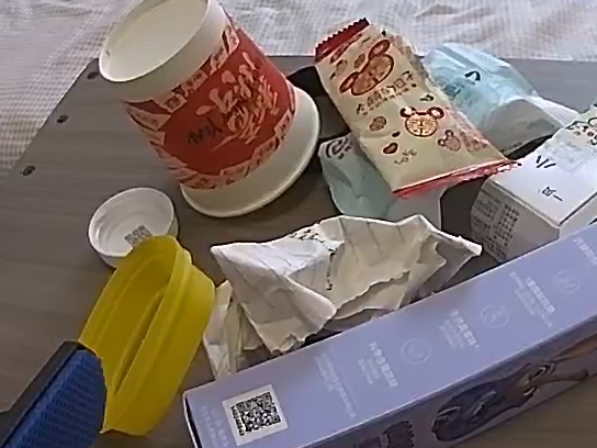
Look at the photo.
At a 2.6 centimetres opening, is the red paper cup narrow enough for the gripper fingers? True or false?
false
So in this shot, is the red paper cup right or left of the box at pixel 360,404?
left
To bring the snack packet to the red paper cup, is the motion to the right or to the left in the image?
left
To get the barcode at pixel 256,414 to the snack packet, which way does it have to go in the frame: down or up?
up
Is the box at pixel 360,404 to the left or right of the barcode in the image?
right
